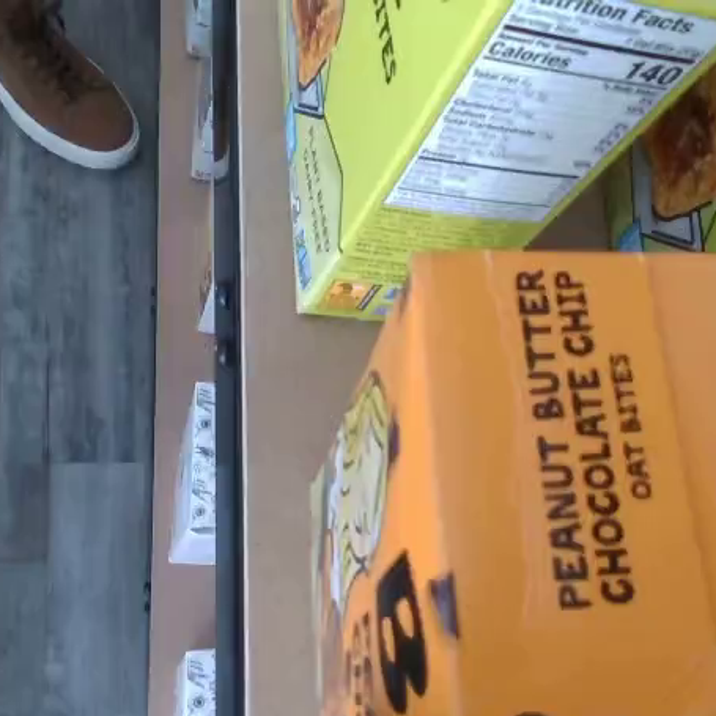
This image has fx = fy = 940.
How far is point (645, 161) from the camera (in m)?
0.302
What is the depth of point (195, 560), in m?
0.866
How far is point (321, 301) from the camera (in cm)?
27.9
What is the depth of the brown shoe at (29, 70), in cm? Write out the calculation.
Actual span ≈ 10.2 cm
Opposite edges: (2, 101), (64, 32)
Apparent span = sqrt((64 - 2)^2 + (101 - 32)^2) = 93 px
Depth = focal length * actual span / apparent span = 940 * 10.2 / 93 = 103.1 cm
